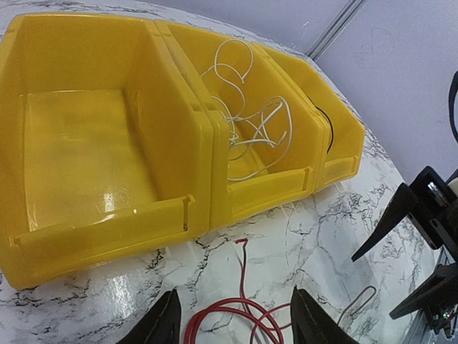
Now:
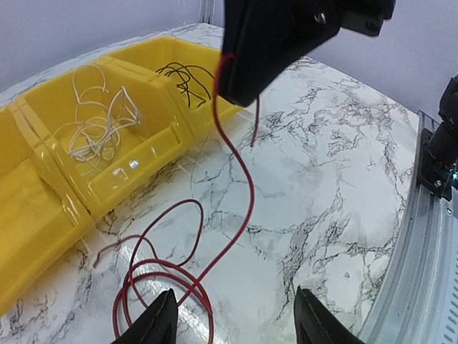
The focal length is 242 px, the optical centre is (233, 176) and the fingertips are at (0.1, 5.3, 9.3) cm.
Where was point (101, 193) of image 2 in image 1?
[234, 206]
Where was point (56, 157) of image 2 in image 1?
[217, 140]
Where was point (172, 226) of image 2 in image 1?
[262, 267]
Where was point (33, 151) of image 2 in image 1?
[187, 111]
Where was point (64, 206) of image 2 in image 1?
[191, 200]
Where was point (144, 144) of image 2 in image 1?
[282, 175]
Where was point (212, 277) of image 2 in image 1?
[289, 333]
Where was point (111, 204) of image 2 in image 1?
[231, 220]
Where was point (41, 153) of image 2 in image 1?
[200, 123]
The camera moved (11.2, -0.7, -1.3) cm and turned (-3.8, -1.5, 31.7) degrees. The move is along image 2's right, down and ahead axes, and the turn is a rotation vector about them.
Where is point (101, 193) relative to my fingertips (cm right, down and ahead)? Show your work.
In image 1: (234, 206)
Lens distortion: too large to triangulate
Estimated depth ≈ 16.8 cm
Right of the camera ≈ -10.2 cm
Down from the camera ≈ 1.3 cm
From the fingertips = (right, down, depth) − fingertips = (-10.2, 1.3, 16.8) − (0.1, 5.3, 9.3) = (-10.3, -4.0, 7.5) cm
Between the fingers? no
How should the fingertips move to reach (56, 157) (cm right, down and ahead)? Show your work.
In image 1: (217, 140)
Lens distortion: too large to triangulate
Estimated depth ≈ 14.3 cm
Right of the camera ≈ -12.9 cm
Down from the camera ≈ -1.4 cm
From the fingertips = (right, down, depth) − fingertips = (-12.9, -1.4, 14.3) − (0.1, 5.3, 9.3) = (-13.0, -6.7, 5.0) cm
Between the fingers? no
